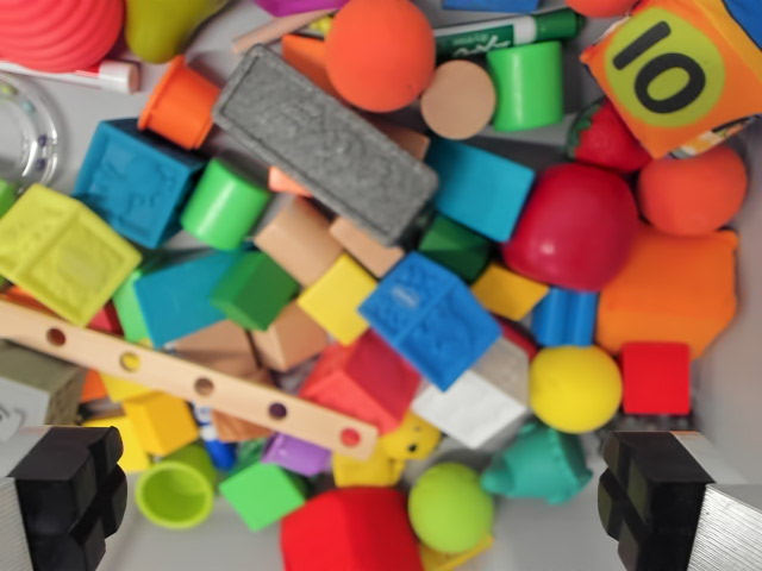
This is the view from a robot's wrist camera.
- the green cube at x=262, y=490 width, estimated (metres): 0.052
- the blue embossed cube at x=430, y=315 z distance from camera (metres): 0.347
- width of the blue embossed cube at x=430, y=315 in scene (metres): 0.055
- foreground pick, the red block at x=345, y=529 vs the orange ball at x=379, y=50: orange ball
- the green marker depth estimate (metres): 0.360
